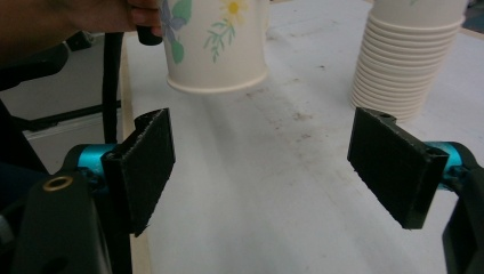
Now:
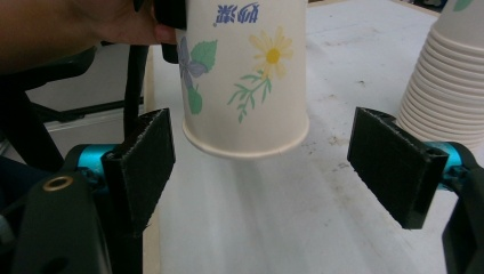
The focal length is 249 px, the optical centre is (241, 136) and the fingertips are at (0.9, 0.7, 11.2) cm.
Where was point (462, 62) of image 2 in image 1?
[396, 40]
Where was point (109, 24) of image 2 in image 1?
[85, 13]
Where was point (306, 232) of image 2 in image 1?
[274, 191]
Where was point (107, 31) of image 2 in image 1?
[84, 20]
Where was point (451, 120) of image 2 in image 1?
[390, 90]
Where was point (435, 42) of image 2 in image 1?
[373, 26]
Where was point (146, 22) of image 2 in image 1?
[121, 9]
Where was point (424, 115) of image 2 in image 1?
[370, 88]
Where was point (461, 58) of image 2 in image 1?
[395, 37]
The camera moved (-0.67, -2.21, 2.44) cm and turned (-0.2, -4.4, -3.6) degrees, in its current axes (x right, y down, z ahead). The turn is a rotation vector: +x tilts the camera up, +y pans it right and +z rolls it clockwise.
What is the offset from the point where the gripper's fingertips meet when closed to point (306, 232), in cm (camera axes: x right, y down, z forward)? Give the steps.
Match in image 1: (274, 191)
Lens distortion: small
Corrected for the turn = (274, 191) rotated by (0.2, 4.4, 3.6) degrees = (290, 193)
Disparity in y = 193 - 232 = -39 px
Pixels from centre = 193 - 136 = 57 px
Depth = (focal length * move down - pixels from centre * move ahead) / disparity = (249 * (-2.21) - 57 * 2.44) / (-39) = (-550.29 - 139.08) / (-39) = -689.37 / (-39) = 17.7 cm
Right of the camera = (x - centre x) * depth / focal length = (306 - 241) * 17.7 / 249 = 4.6 cm
Down from the camera = (y - centre y) * depth / focal length = (232 - 136) * 17.7 / 249 = 6.8 cm
Offset = (right, down, depth) - fingertips = (4.6, 6.8, 17.7) - (0.9, 0.7, 11.2) = (3.7, 6.1, 6.5) cm
Is that point where the fingertips would close? no
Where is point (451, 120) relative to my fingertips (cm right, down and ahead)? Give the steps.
Match in image 1: (390, 90)
Lens distortion: small
Corrected for the turn = (390, 90) rotated by (0.2, 4.4, 3.6) degrees = (420, 97)
Disparity in x = 420 - 451 = -31 px
Pixels from centre = 420 - 241 = 179 px
Depth = (focal length * move right - pixels from centre * move ahead) / disparity = (249 * (-0.67) - 179 * 2.44) / (-31) = (-166.83 - 436.76) / (-31) = -603.59 / (-31) = 19.5 cm
Right of the camera ≈ 16.6 cm
Down from the camera ≈ -1.3 cm
Offset = (right, down, depth) - fingertips = (16.6, -1.3, 19.5) - (0.9, 0.7, 11.2) = (15.7, -2.0, 8.3) cm
Is that point where the fingertips would close? no
